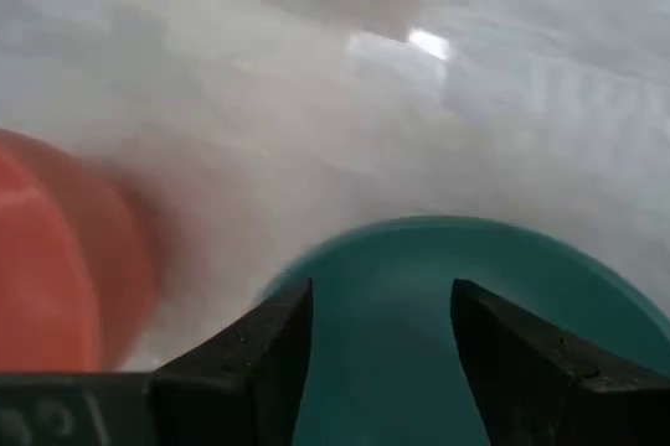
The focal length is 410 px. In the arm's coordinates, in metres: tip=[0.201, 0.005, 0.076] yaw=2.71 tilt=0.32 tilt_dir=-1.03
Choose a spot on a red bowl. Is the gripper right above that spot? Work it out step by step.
Red bowl: at (17, 248)
Spot straight below the gripper: (416, 231)
Error right in the image ≈ -0.215 m
Error up in the image ≈ -0.015 m
Image right, in the arm's axes = (cos(yaw), sin(yaw)) = (cos(2.71), sin(2.71)) = (-0.908, 0.418)
Image up, in the arm's axes = (-sin(yaw), cos(yaw)) = (-0.418, -0.908)
Move = error right · image right + error up · image up = -0.215 · (-0.908, 0.418) + (-0.015) · (-0.418, -0.908) = (0.201, -0.076) m
New position = tip + move = (0.201, 0.005) + (0.201, -0.076) = (0.402, -0.071) m
Distance to move = √(0.201² + (-0.076)²) = 0.215 m
Lined up (within 0.02 m)? 0.215 ≥ 0.02, so no
